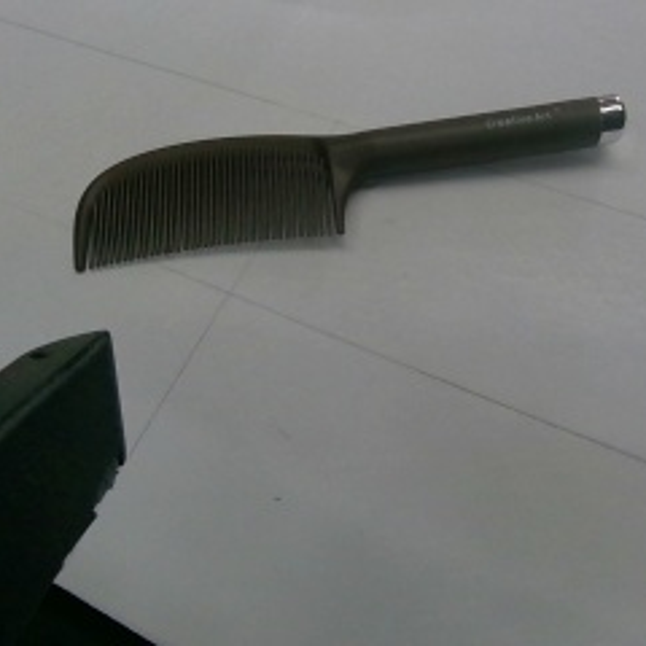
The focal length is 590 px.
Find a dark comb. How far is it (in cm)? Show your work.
Location: (227, 203)
Endpoints: (77, 214), (590, 146)
Apparent span = √((590 − 77)² + (214 − 146)²) = 517 px
Real span ≈ 20.7 cm
Distance from the camera = focal length × real span / apparent span = 590 × 20.7 / 517 = 23.6 cm
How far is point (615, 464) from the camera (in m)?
0.186
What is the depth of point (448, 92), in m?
0.259
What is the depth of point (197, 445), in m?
0.195
